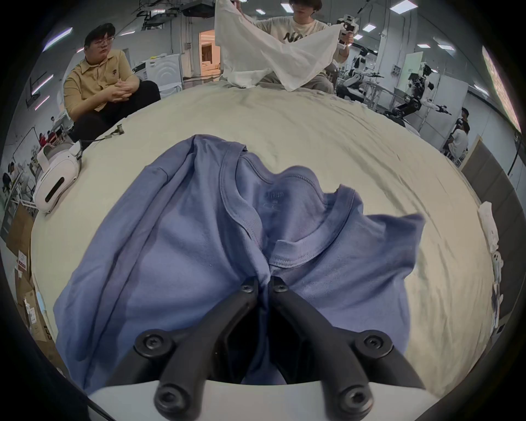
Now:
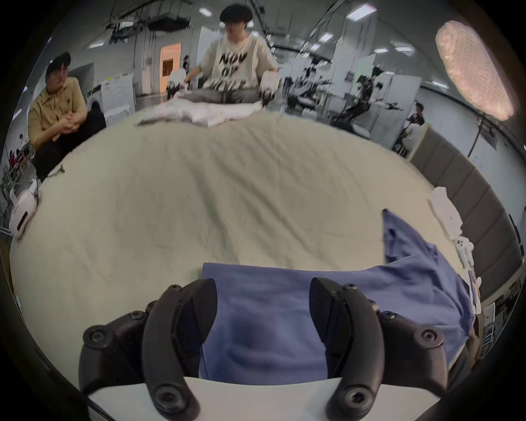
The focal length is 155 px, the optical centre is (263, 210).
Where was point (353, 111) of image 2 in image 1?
[404, 109]
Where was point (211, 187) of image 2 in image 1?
[378, 175]
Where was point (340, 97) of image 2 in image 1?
[389, 92]
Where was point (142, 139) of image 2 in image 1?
[245, 106]
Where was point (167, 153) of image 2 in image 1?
[301, 127]
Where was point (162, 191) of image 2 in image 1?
[336, 169]
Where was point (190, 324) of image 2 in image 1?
on the gripper
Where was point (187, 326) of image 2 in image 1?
on the gripper
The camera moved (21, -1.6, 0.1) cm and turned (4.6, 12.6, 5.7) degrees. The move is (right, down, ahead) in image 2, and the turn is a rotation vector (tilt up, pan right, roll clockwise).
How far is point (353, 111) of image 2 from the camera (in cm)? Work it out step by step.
Match in image 1: (404, 109)
Lens distortion: too large to triangulate
Depth ~ 190.8 cm
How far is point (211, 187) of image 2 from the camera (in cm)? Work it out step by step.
Match in image 1: (378, 175)
Lens distortion: too large to triangulate
Depth ~ 23.5 cm
